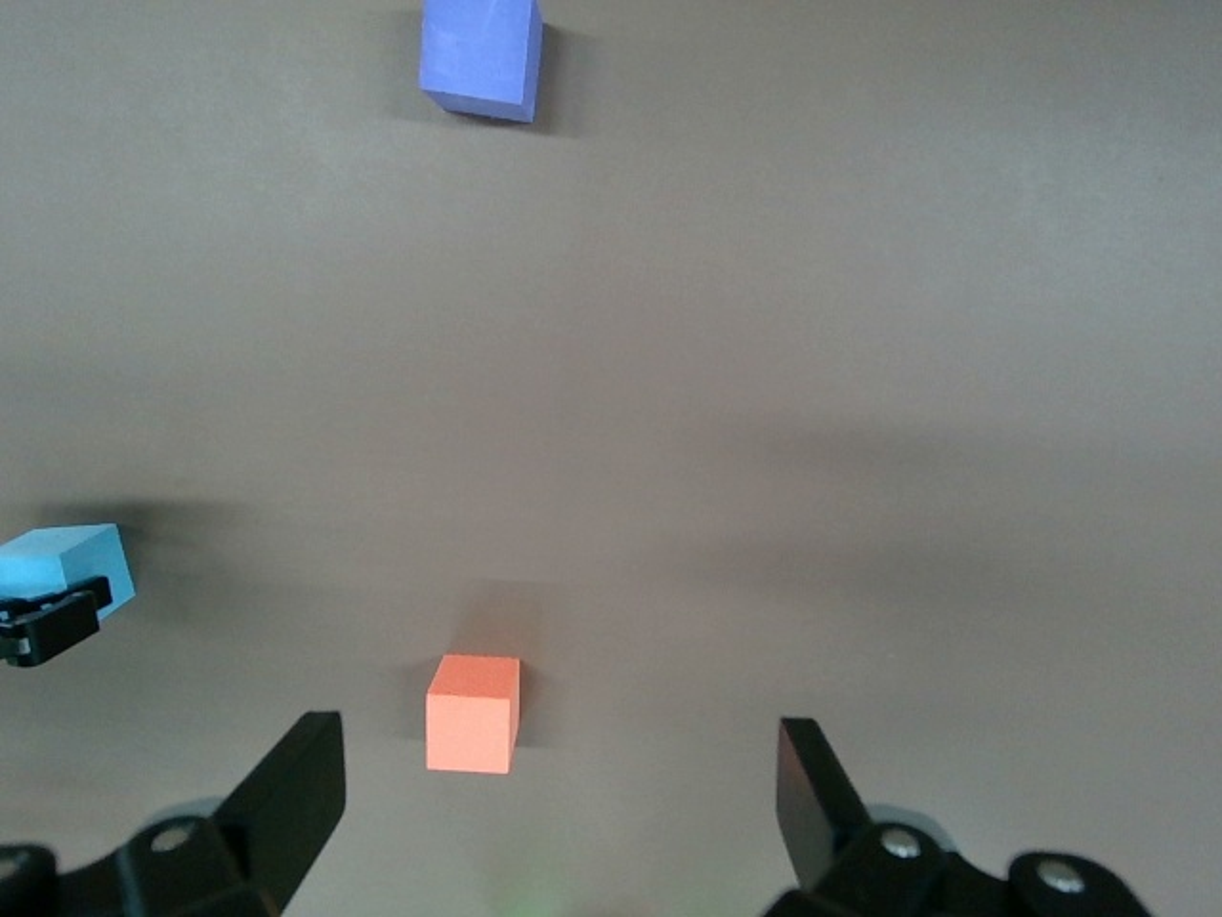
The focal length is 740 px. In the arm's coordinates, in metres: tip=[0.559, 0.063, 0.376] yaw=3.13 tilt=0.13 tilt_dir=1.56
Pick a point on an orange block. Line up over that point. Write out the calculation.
Orange block: pixel (472, 713)
Where the gripper would land: (594, 417)
Error right in the picture ~ -0.091 m
Error up in the picture ~ -0.206 m
Picture right, in the arm's axes = (cos(yaw), sin(yaw)) = (cos(3.13), sin(3.13)) = (-1.000, 0.012)
Picture up, in the arm's axes = (-sin(yaw), cos(yaw)) = (-0.012, -1.000)
Move = error right * picture right + error up * picture up = -0.091 * (-1.000, 0.012) + (-0.206) * (-0.012, -1.000) = (0.093, 0.205) m
New position = tip + move = (0.559, 0.063) + (0.093, 0.205) = (0.652, 0.268) m
Distance to move = sqrt(0.093**2 + 0.205**2) = 0.225 m
Lined up before moving (within 0.02 m)? 0.225 >= 0.02, so no
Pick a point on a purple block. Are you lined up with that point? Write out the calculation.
Purple block: pixel (480, 54)
Where the gripper would land: (594, 417)
Error right in the picture ~ -0.060 m
Error up in the picture ~ 0.220 m
Picture right, in the arm's axes = (cos(yaw), sin(yaw)) = (cos(3.13), sin(3.13)) = (-1.000, 0.012)
Picture up, in the arm's axes = (-sin(yaw), cos(yaw)) = (-0.012, -1.000)
Move = error right * picture right + error up * picture up = -0.060 * (-1.000, 0.012) + 0.220 * (-0.012, -1.000) = (0.057, -0.221) m
New position = tip + move = (0.559, 0.063) + (0.057, -0.221) = (0.616, -0.158) m
Distance to move = sqrt(0.057**2 + (-0.221)**2) = 0.228 m
Lined up (within 0.02 m)? 0.228 >= 0.02, so no
